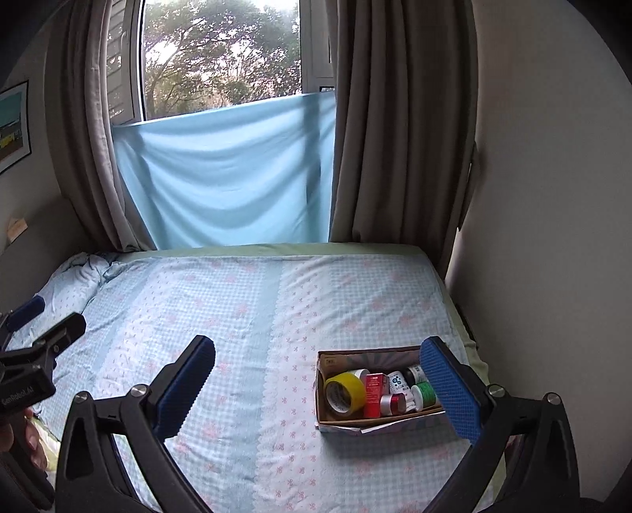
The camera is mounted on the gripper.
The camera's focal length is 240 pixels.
> Can you tell how far the bed at (221, 315) is from the camera? A rough figure will do.
29 inches, roughly.
> If I'm looking through this camera, how far away is pixel (289, 415)? A rough figure will do.
I'd estimate 20 inches.
> Would you say the yellow tape roll at (345, 392) is behind pixel (301, 302), depth-wise, from the camera's view?
No.
> Is the cardboard box at (340, 424) nearer to the camera than the blue cloth at (225, 173), or the other way round?
Pretty sure it's the cardboard box.
